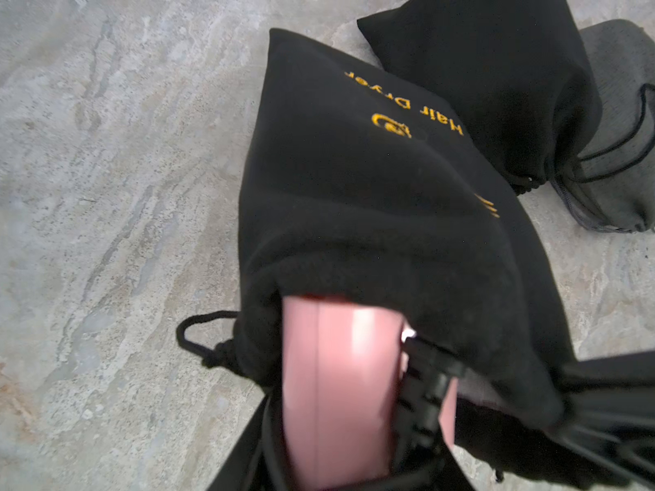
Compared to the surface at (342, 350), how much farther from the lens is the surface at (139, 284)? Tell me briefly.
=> It's 6.0 inches deeper.
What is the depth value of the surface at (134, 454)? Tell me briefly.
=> The camera is 7.8 inches from the surface at (134, 454).
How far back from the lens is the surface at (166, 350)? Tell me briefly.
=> Maybe 8.3 inches.
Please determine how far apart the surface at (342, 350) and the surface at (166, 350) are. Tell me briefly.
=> It's about 7.9 inches.
